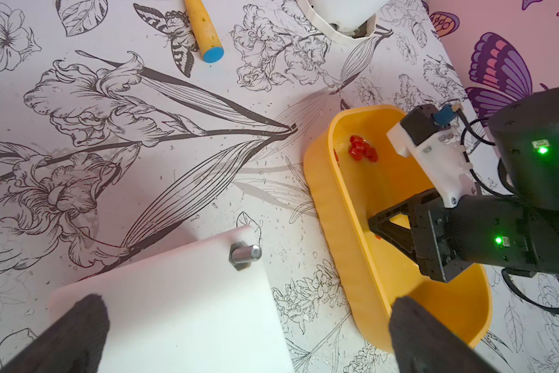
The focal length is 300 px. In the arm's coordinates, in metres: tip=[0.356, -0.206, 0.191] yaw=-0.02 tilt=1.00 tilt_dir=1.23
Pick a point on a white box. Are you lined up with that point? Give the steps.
White box: at (184, 321)
Where the gripper would land, going straight down: (191, 308)
Offset right in the picture ≈ -0.003 m
Offset up in the picture ≈ -0.006 m
Picture right, in the arm's axes = (cos(yaw), sin(yaw)) = (cos(-0.02), sin(-0.02)) = (1.000, -0.020)
Picture up, in the arm's axes = (-sin(yaw), cos(yaw)) = (0.020, 1.000)
Move = offset right × picture right + offset up × picture up = -0.003 × (1.000, -0.020) + (-0.006) × (0.020, 1.000) = (-0.003, -0.006) m
Target = tip + move = (0.356, -0.206) + (-0.003, -0.006) = (0.353, -0.212) m
Length of the move = √((-0.003)² + (-0.006)²) = 0.007 m
Lined up (within 0.02 m)? 0.007 < 0.02, so yes
